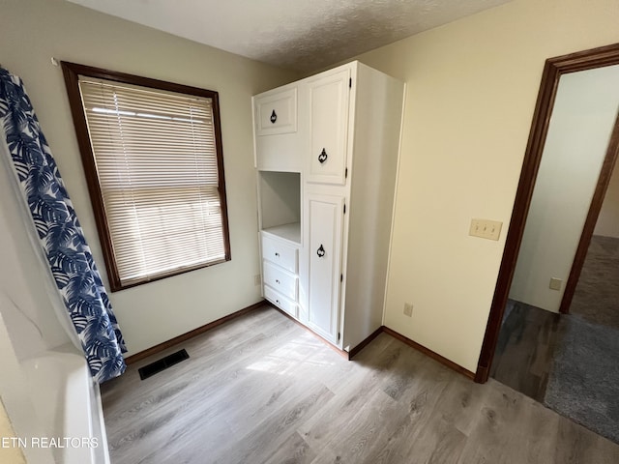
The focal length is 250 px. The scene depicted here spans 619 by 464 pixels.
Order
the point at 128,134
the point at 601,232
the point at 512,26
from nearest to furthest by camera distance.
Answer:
1. the point at 512,26
2. the point at 128,134
3. the point at 601,232

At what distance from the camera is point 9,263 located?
4.52 ft

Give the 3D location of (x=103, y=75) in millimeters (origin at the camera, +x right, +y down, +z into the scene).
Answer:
(-1267, -963, 1528)

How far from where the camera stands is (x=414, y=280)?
2.01m

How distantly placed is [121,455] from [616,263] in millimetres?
6272

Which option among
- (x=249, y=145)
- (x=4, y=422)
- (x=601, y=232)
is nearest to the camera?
(x=4, y=422)

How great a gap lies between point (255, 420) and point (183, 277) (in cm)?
121

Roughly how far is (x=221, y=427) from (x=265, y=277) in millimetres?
1316

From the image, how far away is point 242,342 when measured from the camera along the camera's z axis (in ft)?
7.14

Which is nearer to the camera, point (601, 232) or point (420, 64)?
point (420, 64)

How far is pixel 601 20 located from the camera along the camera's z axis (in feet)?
3.74

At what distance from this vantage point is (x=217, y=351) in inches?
81.7

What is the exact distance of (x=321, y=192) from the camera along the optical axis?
1.78 metres

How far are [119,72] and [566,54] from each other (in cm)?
251

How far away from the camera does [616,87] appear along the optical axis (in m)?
2.03

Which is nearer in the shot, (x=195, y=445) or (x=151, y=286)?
(x=195, y=445)

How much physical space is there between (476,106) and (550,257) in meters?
2.03

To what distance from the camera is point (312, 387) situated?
1754 mm

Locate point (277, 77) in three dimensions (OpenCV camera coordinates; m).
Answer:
(-0.31, -1.45, 2.33)

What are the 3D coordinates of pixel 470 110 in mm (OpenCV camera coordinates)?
(1004, -757, 1546)

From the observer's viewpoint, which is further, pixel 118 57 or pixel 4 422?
pixel 118 57

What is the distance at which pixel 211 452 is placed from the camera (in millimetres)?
1354

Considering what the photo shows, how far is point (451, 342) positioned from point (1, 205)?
115 inches
